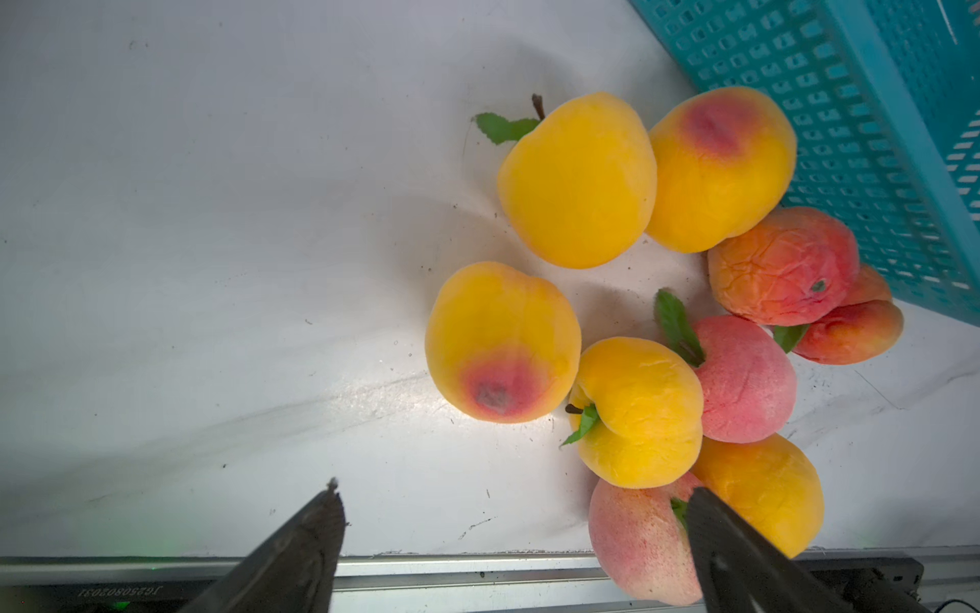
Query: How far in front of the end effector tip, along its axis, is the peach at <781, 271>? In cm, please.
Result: 11.1 cm.
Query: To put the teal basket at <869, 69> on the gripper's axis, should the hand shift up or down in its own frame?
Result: Shift up.
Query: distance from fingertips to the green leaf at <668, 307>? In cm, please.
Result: Distance is 18.6 cm.
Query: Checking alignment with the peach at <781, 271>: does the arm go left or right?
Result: I'd say right.
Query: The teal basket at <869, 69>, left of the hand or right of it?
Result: Right!
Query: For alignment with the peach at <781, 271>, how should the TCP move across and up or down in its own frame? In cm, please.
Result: Go 15.0 cm right and 2.0 cm up.
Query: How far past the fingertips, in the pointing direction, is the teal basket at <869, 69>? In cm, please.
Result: Roughly 8.7 cm.
